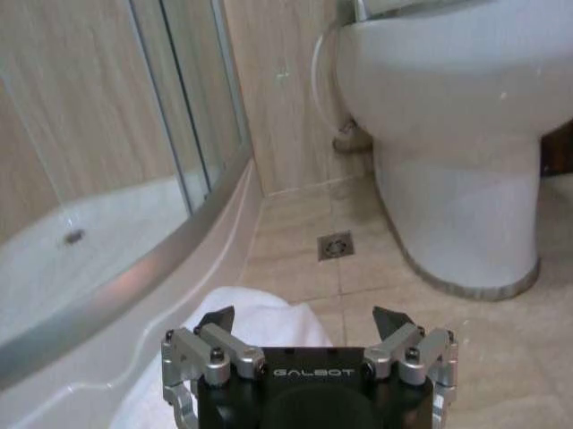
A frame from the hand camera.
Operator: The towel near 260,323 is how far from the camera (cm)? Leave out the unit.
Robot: 44.5
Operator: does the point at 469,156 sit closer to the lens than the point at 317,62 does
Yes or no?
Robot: yes
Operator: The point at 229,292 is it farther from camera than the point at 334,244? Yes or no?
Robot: no
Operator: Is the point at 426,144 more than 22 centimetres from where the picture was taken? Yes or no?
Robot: yes
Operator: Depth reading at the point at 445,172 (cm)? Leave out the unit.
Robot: 54.4
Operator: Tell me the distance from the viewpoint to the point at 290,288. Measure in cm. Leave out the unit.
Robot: 75.9
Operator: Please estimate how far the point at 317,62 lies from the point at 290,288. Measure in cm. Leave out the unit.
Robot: 59.8
